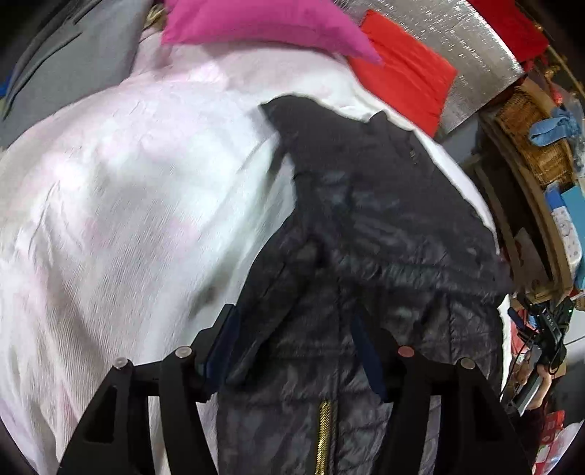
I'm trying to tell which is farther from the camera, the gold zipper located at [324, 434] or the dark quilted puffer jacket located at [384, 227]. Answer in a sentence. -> For the gold zipper located at [324, 434] versus the dark quilted puffer jacket located at [384, 227], the deeper object is the dark quilted puffer jacket.
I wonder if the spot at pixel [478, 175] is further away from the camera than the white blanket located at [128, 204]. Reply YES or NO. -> YES
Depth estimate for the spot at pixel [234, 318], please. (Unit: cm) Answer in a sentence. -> In camera coordinates, the spot at pixel [234, 318] has a depth of 10.3cm.
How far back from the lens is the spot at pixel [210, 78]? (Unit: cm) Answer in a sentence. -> The z-distance from the camera to the spot at pixel [210, 78] is 26.9cm.
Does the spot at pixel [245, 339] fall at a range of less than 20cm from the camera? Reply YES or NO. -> YES
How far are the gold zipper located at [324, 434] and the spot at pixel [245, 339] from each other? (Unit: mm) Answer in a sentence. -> The gold zipper located at [324, 434] and the spot at pixel [245, 339] are 96mm apart.
